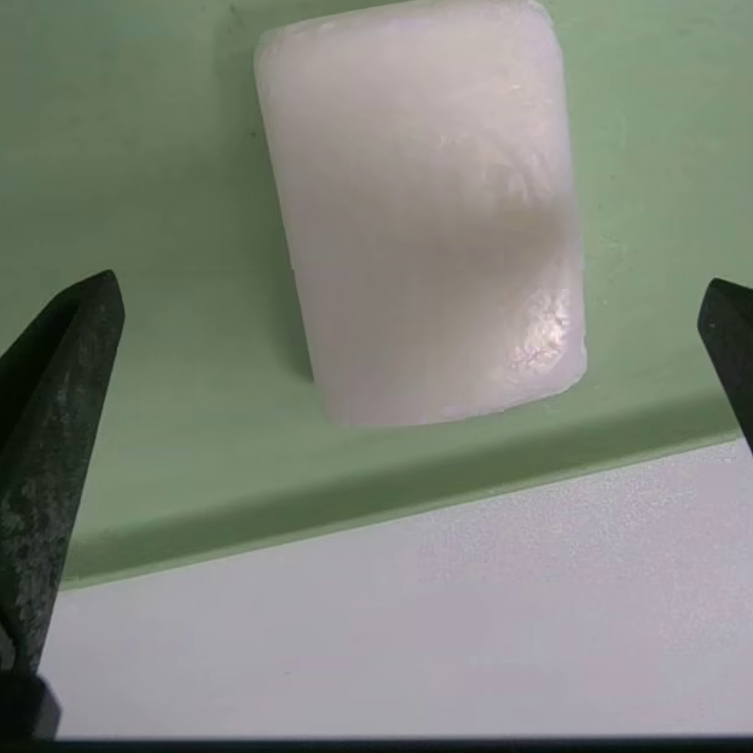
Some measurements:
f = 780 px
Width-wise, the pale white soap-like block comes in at 58 mm.
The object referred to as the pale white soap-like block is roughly 85 mm long.
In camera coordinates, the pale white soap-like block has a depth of 149 mm.
